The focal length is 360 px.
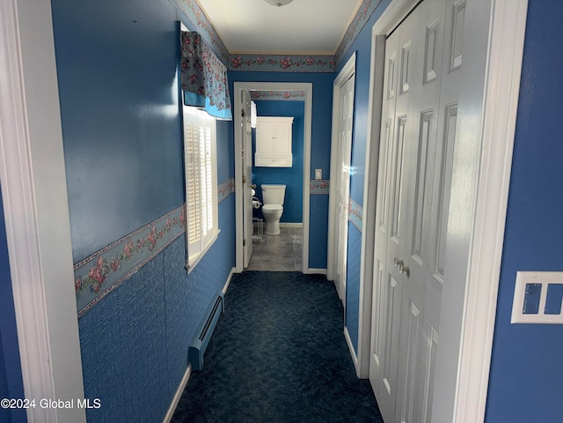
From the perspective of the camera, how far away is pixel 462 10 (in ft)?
3.64

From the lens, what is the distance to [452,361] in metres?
0.89

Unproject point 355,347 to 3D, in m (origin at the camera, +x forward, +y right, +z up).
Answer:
(2.45, 0.51, -0.93)

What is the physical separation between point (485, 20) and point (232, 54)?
338 centimetres

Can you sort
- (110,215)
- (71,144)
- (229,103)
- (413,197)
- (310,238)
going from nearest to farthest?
(71,144) < (110,215) < (413,197) < (229,103) < (310,238)

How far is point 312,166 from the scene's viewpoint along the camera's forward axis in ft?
13.0

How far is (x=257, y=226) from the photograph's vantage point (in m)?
6.24

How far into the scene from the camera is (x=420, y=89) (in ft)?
4.72

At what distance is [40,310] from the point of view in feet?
2.68

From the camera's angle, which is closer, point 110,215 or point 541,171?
point 541,171

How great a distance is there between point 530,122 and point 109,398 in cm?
152

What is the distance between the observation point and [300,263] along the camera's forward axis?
4.55 metres

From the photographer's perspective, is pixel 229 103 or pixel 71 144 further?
pixel 229 103

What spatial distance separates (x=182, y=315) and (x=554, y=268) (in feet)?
6.12

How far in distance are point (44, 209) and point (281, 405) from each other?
1.76 meters

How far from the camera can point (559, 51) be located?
29.3 inches

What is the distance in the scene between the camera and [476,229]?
0.79m

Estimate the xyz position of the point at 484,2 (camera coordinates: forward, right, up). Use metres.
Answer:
(0.76, 0.43, 0.44)

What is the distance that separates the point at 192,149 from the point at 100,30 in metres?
1.19

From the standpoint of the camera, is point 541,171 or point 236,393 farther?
point 236,393

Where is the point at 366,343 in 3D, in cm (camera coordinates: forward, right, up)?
(226, 53, -83)

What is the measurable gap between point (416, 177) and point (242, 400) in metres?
1.59

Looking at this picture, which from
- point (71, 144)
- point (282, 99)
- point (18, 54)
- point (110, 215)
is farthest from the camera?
point (282, 99)
